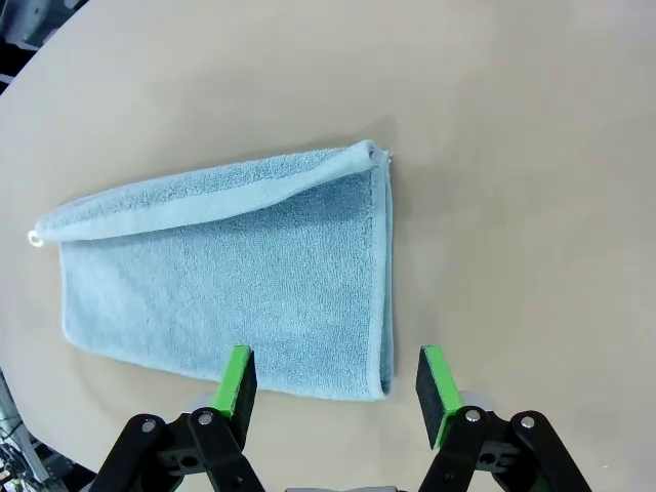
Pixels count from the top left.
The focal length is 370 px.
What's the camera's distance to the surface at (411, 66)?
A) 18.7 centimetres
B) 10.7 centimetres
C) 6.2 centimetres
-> A)
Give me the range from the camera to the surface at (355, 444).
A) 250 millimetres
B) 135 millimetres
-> A)
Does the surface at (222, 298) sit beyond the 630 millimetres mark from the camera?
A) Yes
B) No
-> B)
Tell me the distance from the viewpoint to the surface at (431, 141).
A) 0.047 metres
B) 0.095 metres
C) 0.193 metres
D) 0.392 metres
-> C)
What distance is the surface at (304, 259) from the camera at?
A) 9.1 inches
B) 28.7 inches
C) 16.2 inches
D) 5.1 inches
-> A)
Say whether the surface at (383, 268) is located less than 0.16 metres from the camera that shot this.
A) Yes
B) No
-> B)
